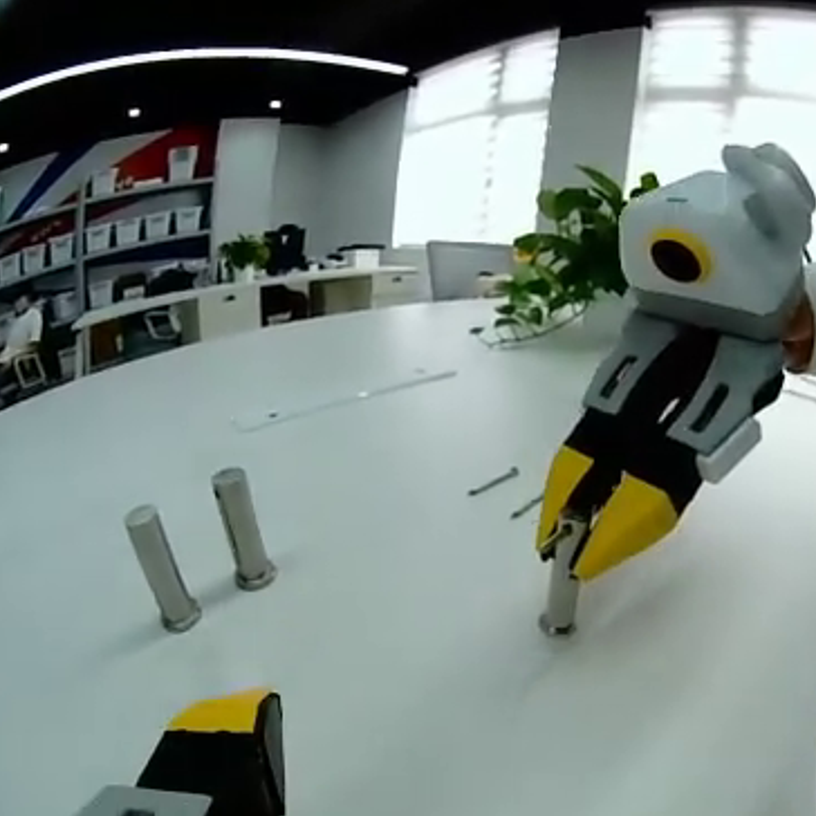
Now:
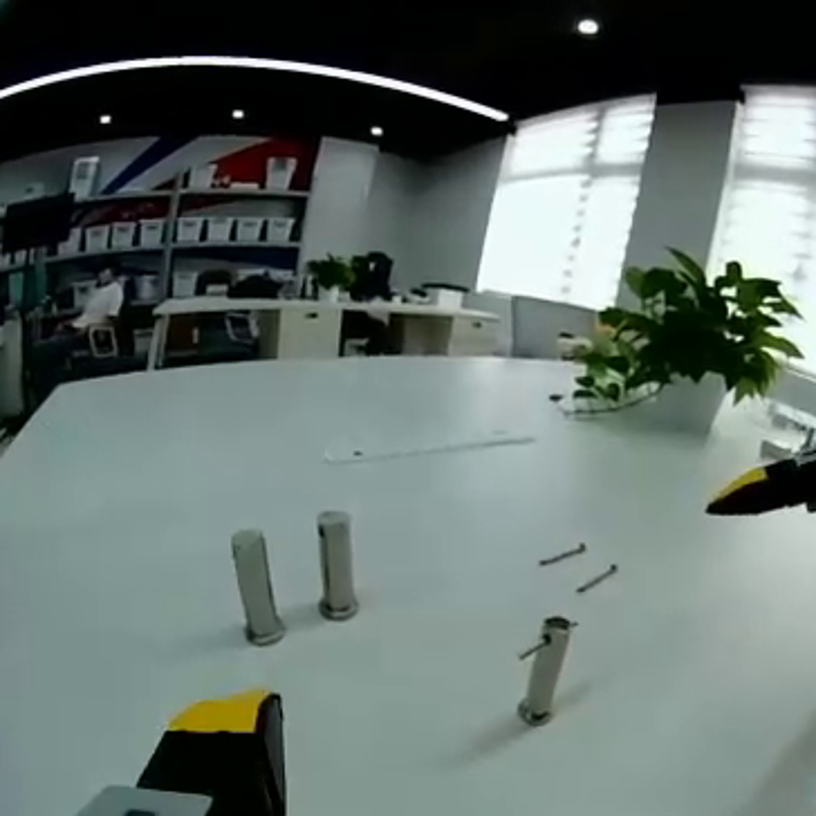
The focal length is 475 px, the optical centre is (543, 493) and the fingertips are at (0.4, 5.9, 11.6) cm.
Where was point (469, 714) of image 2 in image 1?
[408, 663]
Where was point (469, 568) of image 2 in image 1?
[393, 510]
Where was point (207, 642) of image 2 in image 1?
[129, 638]
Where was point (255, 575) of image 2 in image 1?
[157, 556]
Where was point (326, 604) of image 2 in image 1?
[240, 574]
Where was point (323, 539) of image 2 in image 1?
[221, 501]
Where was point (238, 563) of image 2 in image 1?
[137, 546]
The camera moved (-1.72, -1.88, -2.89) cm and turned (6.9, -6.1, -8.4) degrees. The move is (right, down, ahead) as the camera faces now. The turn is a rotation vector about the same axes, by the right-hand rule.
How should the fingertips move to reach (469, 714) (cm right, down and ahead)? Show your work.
Match in image 1: (408, 663)
Lens distortion: too large to triangulate
Depth by eye ≈ 22.4 cm
Right of the camera ≈ -3.8 cm
Down from the camera ≈ 11.4 cm
Offset = (right, down, depth) − fingertips = (-3.8, 11.4, 22.4) − (0.4, 5.9, 11.6) = (-4.2, 5.5, 10.8) cm
Between the fingers? no
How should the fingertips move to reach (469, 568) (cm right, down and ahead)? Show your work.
Match in image 1: (393, 510)
Lens distortion: too large to triangulate
Depth by eye ≈ 34.9 cm
Right of the camera = (x − centre x) × depth ÷ focal length = (469 − 543) × 34.9 ÷ 475 = -5.4 cm
Down from the camera = (y − centre y) × depth ÷ focal length = (568 − 493) × 34.9 ÷ 475 = 5.5 cm
Offset = (right, down, depth) − fingertips = (-5.4, 5.5, 34.9) − (0.4, 5.9, 11.6) = (-5.8, -0.4, 23.3) cm
Between the fingers? no
